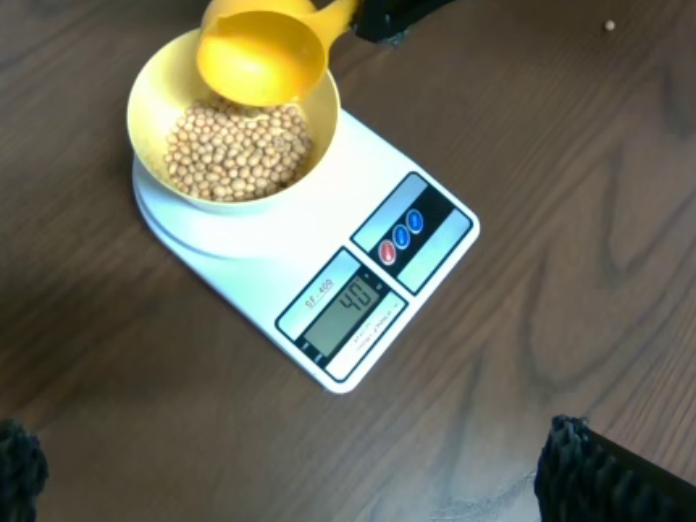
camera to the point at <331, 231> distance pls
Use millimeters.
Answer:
336
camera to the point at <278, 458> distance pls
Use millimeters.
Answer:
308
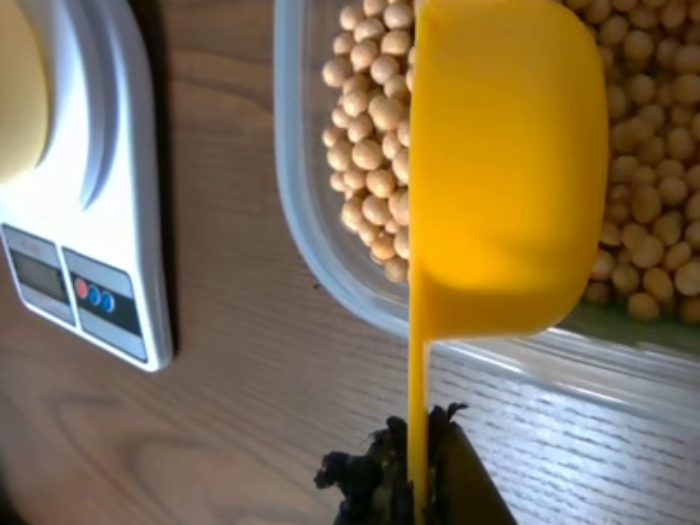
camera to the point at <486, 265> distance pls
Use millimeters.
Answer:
85
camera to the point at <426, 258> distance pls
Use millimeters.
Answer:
84
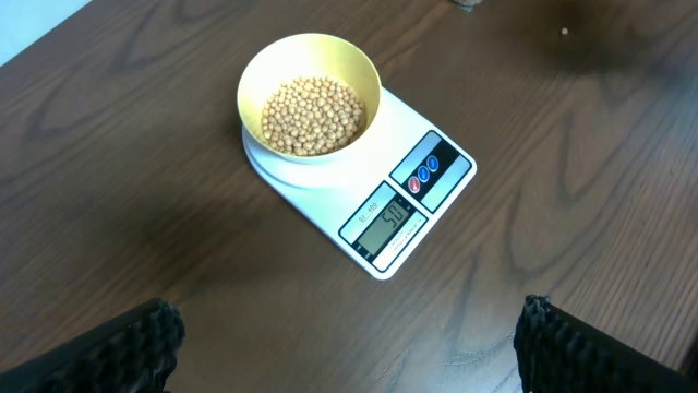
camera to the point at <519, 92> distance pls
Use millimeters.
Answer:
393
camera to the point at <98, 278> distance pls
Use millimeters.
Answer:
319
